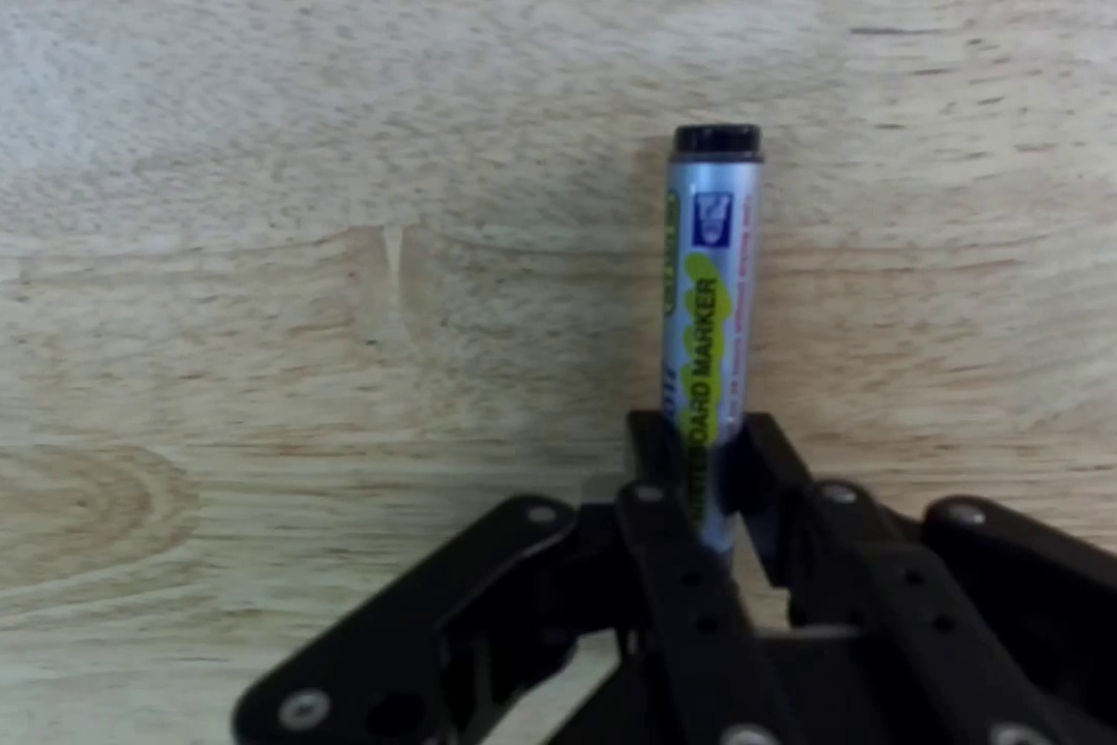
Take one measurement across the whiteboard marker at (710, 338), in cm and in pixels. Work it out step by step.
Actual span ≈ 1.7 cm
Edges: (662, 336), (747, 341)
Apparent span = sqrt((747 - 662)^2 + (341 - 336)^2) = 85 px
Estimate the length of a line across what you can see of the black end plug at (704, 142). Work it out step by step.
Actual span ≈ 1.6 cm
Edges: (673, 142), (760, 142)
Apparent span = 760 - 673 = 87 px
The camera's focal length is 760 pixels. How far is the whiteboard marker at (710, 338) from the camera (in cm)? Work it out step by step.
Distance from the camera = focal length * actual span / apparent span = 760 * 1.7 / 85 = 15.2 cm
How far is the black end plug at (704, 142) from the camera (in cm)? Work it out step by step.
Distance from the camera = focal length * actual span / apparent span = 760 * 1.6 / 87 = 14.0 cm
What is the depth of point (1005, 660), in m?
0.08
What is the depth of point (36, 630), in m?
0.20
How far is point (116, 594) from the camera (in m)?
0.19
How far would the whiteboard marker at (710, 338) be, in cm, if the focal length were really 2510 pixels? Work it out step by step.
Distance from the camera = focal length * actual span / apparent span = 2510 * 1.7 / 85 = 50.2 cm
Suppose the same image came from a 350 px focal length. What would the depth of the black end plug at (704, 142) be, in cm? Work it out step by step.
Distance from the camera = focal length * actual span / apparent span = 350 * 1.6 / 87 = 6.4 cm
